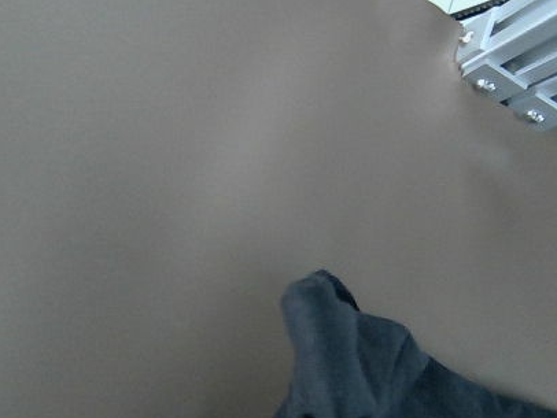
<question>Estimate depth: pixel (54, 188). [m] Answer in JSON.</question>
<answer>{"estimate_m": 0.229}</answer>
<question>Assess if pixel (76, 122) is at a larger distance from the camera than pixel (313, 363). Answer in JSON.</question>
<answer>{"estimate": true}</answer>
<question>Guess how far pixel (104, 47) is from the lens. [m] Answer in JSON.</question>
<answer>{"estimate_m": 0.241}</answer>
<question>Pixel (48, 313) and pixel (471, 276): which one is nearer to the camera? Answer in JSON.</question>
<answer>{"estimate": "pixel (48, 313)"}</answer>
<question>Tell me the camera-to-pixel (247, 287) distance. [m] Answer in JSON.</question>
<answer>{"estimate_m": 0.250}</answer>
